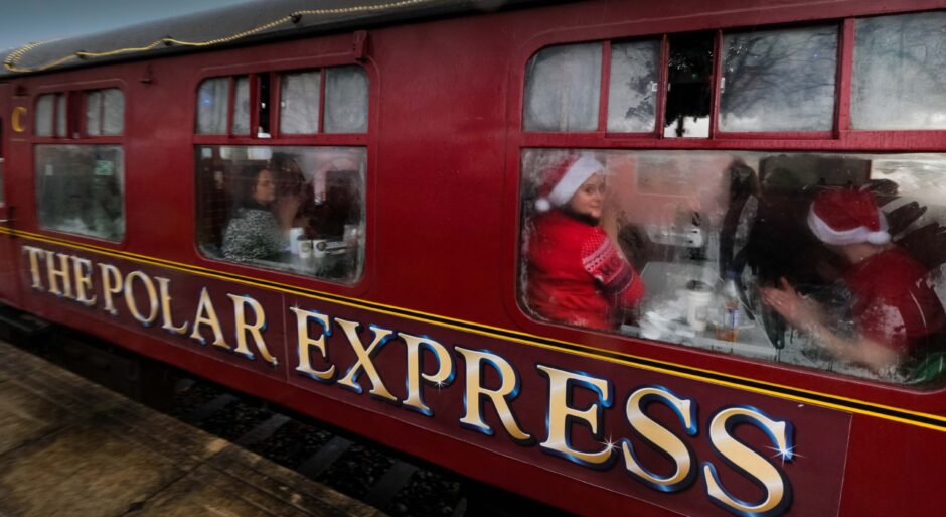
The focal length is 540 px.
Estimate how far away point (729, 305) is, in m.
1.74
